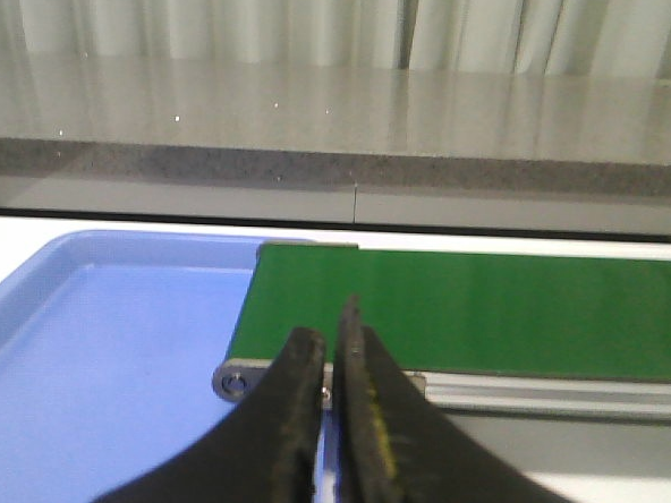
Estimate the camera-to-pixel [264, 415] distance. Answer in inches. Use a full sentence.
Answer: The distance between the lens and pixel [264, 415] is 3.2 in.
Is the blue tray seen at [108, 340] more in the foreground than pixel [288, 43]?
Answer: Yes
